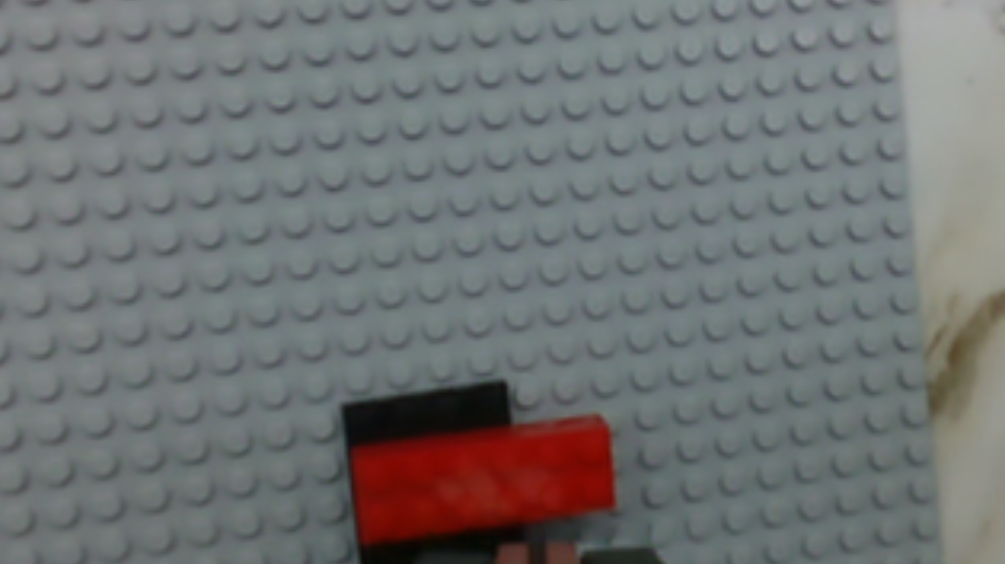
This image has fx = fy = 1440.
Mirror the photo across its vertical centre line. From the red block at (508, 476), which way is the baseplate now, left or right?
A) right B) left

A

With x growing to the right, is centre_x minus the baseplate's x less than zero?
A) yes B) no

B

